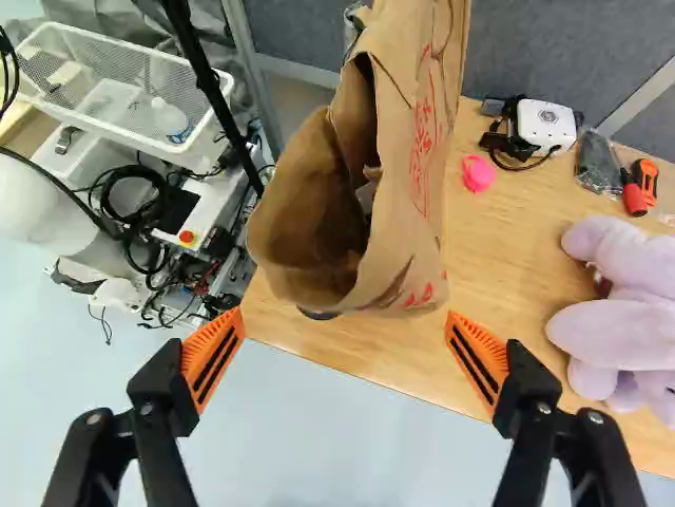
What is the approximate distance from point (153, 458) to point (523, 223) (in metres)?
0.549

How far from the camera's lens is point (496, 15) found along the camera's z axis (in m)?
0.434

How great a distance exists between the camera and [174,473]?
8.2cm

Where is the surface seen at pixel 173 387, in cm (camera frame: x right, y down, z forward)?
(-7.6, 5.4, 11.0)

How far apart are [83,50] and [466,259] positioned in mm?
996

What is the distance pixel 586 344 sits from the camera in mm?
318

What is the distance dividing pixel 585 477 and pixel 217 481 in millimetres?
1155

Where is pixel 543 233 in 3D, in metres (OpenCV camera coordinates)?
(0.350, -0.054, 0.444)

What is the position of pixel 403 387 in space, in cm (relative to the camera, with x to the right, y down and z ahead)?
(8.0, 17.3, 35.6)

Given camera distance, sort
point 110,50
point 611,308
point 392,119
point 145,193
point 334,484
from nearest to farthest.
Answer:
point 392,119, point 611,308, point 110,50, point 145,193, point 334,484

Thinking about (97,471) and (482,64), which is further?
(482,64)

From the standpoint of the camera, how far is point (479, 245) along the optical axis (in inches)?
17.06

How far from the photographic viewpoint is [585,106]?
0.513 metres

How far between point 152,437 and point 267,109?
90.2cm

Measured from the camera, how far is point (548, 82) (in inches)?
19.68

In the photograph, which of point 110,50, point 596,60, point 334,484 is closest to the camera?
point 596,60

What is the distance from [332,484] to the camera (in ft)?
2.865

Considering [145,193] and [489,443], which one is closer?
[145,193]

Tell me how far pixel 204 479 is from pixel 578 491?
1169 millimetres

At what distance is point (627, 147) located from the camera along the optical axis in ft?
1.702

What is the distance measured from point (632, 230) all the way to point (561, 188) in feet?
0.509

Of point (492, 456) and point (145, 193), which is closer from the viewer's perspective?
point (145, 193)

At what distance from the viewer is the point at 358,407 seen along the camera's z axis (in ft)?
3.141
